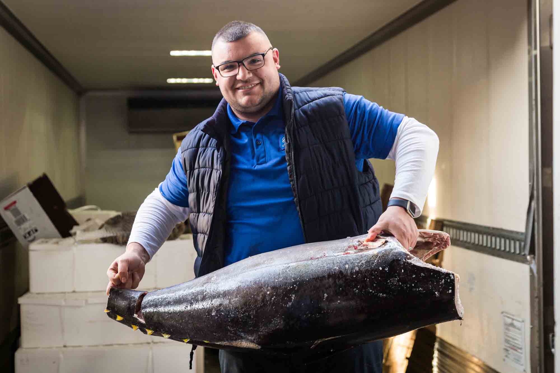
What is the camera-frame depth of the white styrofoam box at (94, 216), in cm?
368.9
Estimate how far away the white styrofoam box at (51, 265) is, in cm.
256.8
